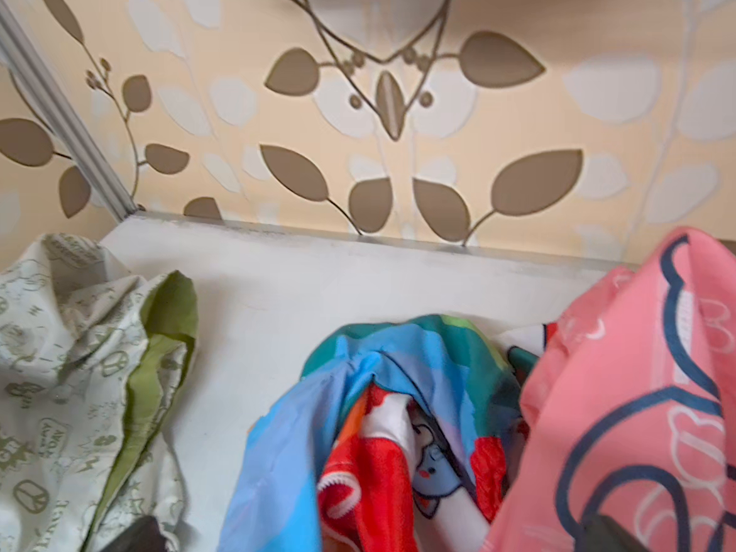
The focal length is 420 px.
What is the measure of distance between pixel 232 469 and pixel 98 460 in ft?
0.420

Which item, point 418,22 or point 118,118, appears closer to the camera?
point 418,22

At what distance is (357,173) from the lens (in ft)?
1.927

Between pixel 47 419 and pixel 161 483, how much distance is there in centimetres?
14.1

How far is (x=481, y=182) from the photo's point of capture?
0.520 meters

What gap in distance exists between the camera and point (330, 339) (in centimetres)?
39.8

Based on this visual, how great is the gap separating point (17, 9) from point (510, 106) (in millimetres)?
712

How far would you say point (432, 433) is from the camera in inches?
13.62

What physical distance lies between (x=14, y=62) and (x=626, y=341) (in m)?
0.885

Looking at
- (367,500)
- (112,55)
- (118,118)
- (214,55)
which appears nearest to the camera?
(367,500)

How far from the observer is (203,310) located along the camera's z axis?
22.87 inches

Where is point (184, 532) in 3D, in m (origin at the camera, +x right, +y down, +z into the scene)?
(-0.165, 0.217, 0.371)

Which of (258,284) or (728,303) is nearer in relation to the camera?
(728,303)

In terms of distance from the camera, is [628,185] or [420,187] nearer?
[628,185]

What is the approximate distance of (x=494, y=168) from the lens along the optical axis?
1.651ft

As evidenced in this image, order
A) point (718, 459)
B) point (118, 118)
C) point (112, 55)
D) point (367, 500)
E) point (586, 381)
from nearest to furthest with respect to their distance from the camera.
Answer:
point (718, 459), point (586, 381), point (367, 500), point (112, 55), point (118, 118)

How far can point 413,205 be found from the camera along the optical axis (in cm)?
58.2

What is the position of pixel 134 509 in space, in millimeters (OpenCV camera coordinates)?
(-217, 204, 384)

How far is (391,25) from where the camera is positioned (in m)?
0.451

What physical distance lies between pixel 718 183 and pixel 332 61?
0.420m

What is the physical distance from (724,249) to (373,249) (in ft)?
1.388

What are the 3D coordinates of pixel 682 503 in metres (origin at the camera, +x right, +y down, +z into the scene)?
(0.132, 0.090, 0.172)

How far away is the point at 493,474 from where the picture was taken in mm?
272
